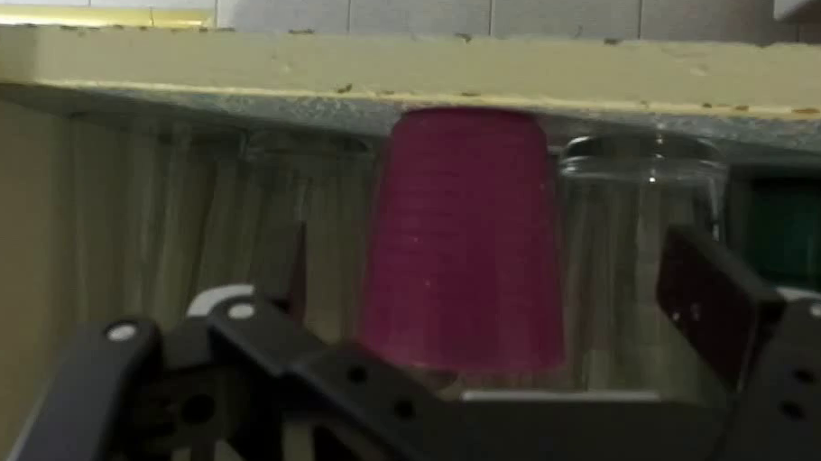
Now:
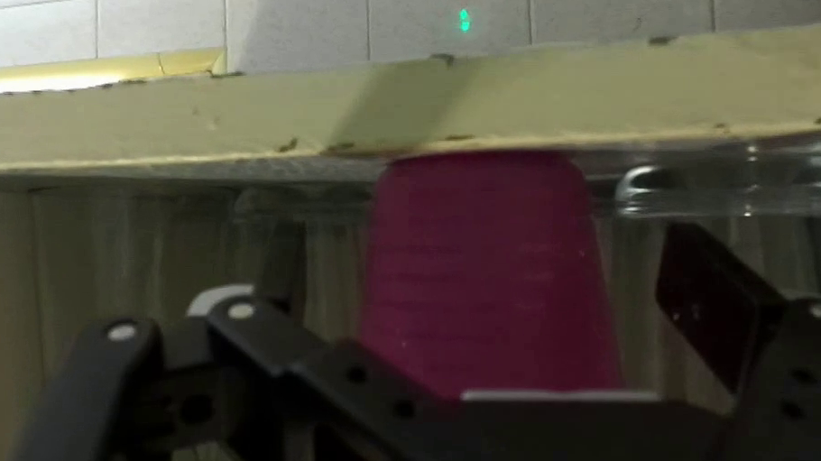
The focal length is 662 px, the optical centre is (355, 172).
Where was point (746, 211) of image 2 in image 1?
[651, 176]
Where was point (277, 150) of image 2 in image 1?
[336, 91]
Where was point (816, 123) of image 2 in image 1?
[704, 107]
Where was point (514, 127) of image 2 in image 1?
[509, 91]
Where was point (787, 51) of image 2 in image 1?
[691, 58]
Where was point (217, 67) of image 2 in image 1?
[207, 27]
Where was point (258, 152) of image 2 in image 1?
[321, 91]
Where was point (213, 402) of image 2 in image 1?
on the gripper
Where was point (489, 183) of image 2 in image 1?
[483, 131]
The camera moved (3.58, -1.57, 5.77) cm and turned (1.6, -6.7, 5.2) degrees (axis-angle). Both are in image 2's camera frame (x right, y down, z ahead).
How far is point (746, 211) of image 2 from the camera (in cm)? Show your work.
Match in image 1: (651, 176)
Lens distortion: small
Corrected for the turn = (651, 176) rotated by (-1.6, 6.7, -5.2) degrees = (749, 163)
Shift in y = 163 - 211 = -48 px
Pixels from centre = 163 - 172 = -9 px
Depth = (focal length × move down - pixels from centre × move ahead) / shift = (662 × (-1.57) - (-9) × 5.77) / (-48) = (-1039.34 - (-51.93)) / (-48) = -987.41 / (-48) = 20.6 cm
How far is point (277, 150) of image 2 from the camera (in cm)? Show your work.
Match in image 1: (336, 91)
Lens distortion: small
Corrected for the turn = (336, 91) rotated by (-1.6, 6.7, -5.2) degrees = (407, 108)
Shift in x = 407 - 277 = 130 px
Pixels from centre = 407 - 355 = 52 px
Depth = (focal length × move right - pixels from centre × move ahead) / shift = (662 × 3.58 - 52 × 5.77) / 130 = (2369.96 - 300.04) / 130 = 2069.92 / 130 = 15.9 cm
